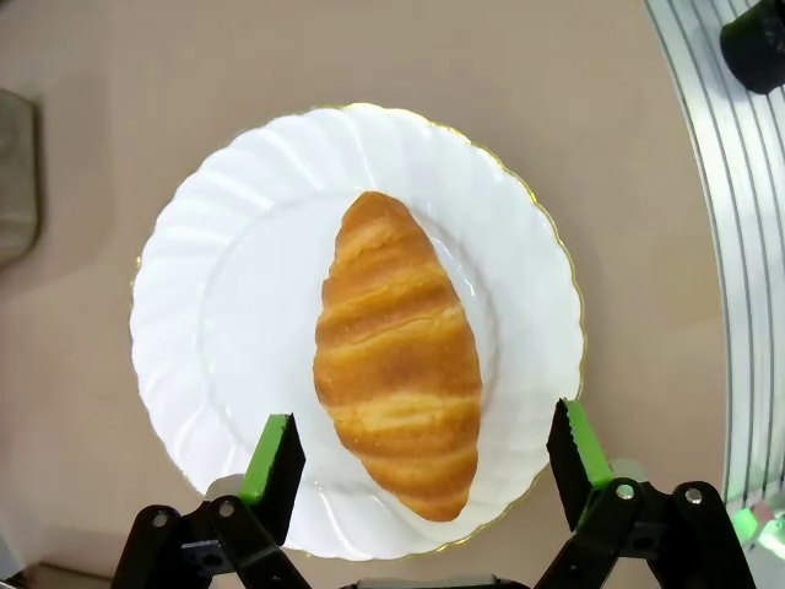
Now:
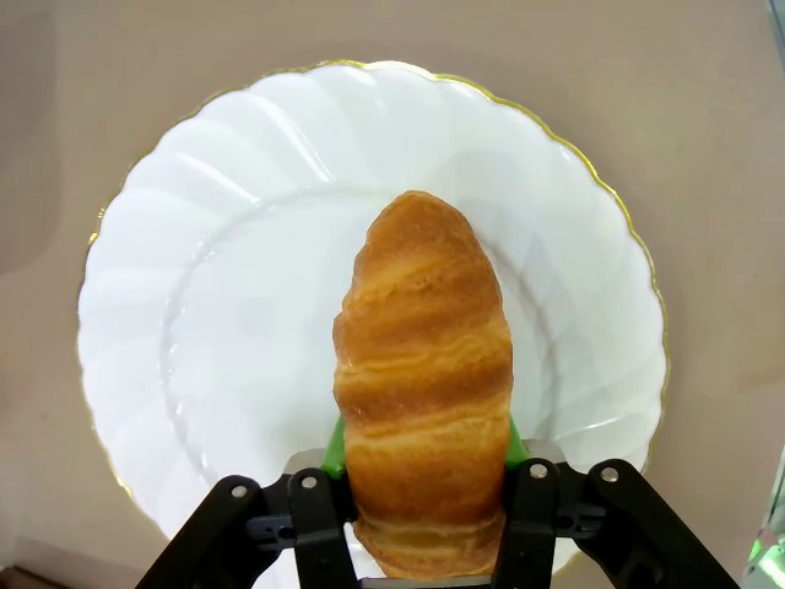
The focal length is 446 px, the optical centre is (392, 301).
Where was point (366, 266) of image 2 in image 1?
[342, 239]
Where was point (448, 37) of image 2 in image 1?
[399, 83]
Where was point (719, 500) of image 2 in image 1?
[671, 438]
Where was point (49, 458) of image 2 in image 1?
[89, 436]
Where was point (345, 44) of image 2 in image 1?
[328, 94]
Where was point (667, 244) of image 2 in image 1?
[577, 216]
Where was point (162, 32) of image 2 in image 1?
[194, 87]
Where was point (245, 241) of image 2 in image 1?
[263, 233]
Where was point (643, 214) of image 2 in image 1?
[553, 195]
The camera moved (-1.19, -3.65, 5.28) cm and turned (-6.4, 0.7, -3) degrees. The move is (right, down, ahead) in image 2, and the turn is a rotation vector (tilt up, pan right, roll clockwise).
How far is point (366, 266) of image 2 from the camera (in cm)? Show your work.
Match in image 1: (342, 239)
Lens distortion: small
Corrected for the turn = (342, 239) rotated by (6.4, -0.7, 3) degrees = (340, 184)
Shift in y = 184 - 266 = -82 px
Pixels from centre = 184 - 301 = -117 px
Depth = (focal length * move down - pixels from centre * move ahead) / shift = (446 * (-3.65) - (-117) * 5.28) / (-82) = (-1627.9 - (-617.76)) / (-82) = -1010.14 / (-82) = 12.3 cm
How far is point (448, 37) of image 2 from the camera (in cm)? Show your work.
Match in image 1: (399, 83)
Lens distortion: too large to triangulate
Depth by eye ≈ 13.0 cm
